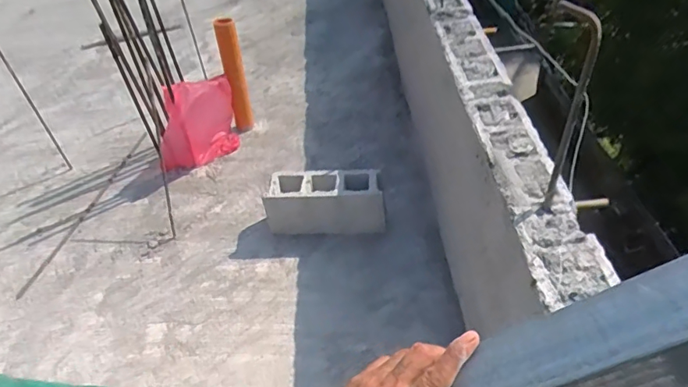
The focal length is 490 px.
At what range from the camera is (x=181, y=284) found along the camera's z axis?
5.010 ft

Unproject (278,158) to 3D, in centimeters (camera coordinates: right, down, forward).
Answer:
(-25.6, -13.5, 192.0)

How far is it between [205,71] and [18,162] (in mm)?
914

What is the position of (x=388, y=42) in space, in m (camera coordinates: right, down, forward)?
(0.218, -0.733, 2.404)

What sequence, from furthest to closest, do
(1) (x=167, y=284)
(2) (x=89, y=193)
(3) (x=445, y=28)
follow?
(2) (x=89, y=193)
(1) (x=167, y=284)
(3) (x=445, y=28)

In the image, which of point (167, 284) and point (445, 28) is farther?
point (167, 284)

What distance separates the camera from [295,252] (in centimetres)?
162.2

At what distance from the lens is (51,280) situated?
1.51 m

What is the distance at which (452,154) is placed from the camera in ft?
4.95

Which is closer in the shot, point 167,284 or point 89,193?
point 167,284

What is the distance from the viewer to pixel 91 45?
2.37m

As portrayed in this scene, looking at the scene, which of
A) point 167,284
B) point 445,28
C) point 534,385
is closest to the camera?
point 534,385

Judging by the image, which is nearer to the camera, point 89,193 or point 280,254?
point 280,254

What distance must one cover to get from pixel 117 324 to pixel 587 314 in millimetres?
1417

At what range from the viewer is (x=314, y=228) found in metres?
1.61

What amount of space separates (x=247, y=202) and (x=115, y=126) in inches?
27.36

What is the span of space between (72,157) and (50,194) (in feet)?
0.65

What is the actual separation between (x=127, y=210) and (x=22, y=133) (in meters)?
0.67

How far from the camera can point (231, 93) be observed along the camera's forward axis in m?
1.90

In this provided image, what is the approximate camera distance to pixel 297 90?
223.7cm

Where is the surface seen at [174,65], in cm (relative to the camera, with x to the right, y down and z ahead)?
(-81.1, -61.0, 236.6)

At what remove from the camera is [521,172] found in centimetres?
93.6

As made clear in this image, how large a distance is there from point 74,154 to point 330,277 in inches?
45.89
